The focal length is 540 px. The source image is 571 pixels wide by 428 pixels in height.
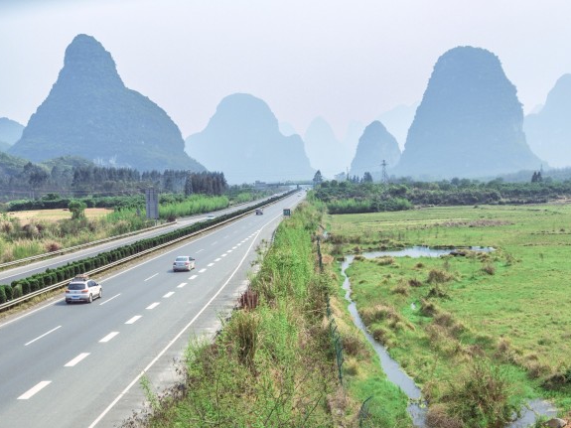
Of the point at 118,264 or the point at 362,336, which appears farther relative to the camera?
the point at 118,264

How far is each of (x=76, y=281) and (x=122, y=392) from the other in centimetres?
1658

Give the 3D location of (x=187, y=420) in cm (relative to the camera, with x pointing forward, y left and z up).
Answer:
(1190, 215, -453)

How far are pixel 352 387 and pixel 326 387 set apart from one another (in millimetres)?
2907

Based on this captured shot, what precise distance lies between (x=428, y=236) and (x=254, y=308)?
188 feet

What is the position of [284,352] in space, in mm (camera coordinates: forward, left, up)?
(15865, 26, -4051)

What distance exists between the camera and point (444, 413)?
18.5 m

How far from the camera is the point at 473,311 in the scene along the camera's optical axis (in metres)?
32.1

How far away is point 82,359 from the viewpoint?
2084cm

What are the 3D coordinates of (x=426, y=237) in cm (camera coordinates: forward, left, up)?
(7447, -1955, -331)

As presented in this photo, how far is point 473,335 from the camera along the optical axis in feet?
87.8

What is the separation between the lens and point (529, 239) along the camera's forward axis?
6596 cm

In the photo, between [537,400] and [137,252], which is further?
[137,252]

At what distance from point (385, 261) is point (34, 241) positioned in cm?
3592

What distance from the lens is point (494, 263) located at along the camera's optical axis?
4854 cm

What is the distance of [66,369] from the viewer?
64.5ft

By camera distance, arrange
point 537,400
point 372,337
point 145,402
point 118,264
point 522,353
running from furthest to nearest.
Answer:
point 118,264
point 372,337
point 522,353
point 537,400
point 145,402

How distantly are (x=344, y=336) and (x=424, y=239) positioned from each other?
50.5 metres

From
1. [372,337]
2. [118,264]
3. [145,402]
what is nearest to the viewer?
[145,402]

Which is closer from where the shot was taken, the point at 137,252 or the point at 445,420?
the point at 445,420

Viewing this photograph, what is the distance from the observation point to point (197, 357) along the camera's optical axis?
1489 cm

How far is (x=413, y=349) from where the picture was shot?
87.2ft

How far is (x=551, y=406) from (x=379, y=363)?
7.51 m
